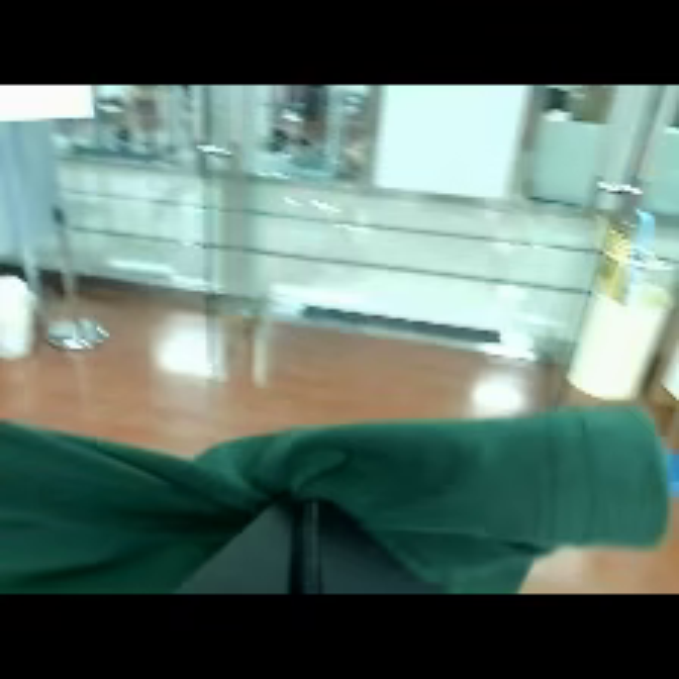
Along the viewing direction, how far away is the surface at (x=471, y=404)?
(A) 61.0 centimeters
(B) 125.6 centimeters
(B)
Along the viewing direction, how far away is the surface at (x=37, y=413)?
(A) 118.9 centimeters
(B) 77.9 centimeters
(A)
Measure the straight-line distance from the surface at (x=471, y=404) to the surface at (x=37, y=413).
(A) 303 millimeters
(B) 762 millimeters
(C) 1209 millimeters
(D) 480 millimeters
(B)
